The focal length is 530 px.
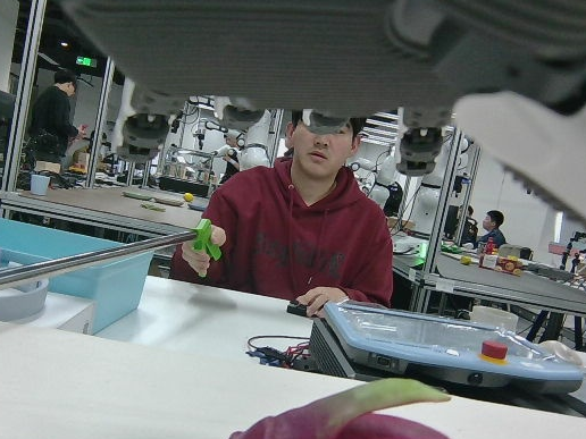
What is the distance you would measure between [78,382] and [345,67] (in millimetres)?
373

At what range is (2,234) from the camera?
88.8 centimetres

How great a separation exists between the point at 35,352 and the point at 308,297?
0.805 metres

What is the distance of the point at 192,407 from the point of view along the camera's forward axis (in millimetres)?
387

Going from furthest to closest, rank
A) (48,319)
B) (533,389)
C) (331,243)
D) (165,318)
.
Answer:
(331,243) > (165,318) > (533,389) > (48,319)

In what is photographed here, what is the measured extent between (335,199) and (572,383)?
29.17 inches

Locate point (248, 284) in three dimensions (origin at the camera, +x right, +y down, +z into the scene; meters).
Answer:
(-0.113, 0.163, 1.313)

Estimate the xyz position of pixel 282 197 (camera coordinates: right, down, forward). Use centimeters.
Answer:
(-2.7, -5.3, 130.0)

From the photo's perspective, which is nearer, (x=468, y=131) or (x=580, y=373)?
(x=468, y=131)

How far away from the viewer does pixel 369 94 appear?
0.101 m

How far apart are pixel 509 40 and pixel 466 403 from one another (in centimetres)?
50.7

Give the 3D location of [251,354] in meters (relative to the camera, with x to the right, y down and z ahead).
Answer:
(-0.069, 0.223, 0.860)

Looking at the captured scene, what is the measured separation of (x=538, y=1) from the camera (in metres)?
0.068

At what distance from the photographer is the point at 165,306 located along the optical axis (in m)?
1.021

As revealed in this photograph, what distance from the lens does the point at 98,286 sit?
2.305 feet

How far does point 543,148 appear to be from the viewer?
0.084 m

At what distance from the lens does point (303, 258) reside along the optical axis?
128.5cm

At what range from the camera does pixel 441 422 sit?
45.8cm

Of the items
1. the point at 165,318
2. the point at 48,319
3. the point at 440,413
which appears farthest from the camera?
the point at 165,318

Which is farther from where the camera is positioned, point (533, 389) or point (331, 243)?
point (331, 243)

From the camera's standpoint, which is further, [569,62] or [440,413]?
[440,413]

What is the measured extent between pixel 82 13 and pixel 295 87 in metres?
0.039

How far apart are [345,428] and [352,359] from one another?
0.500m
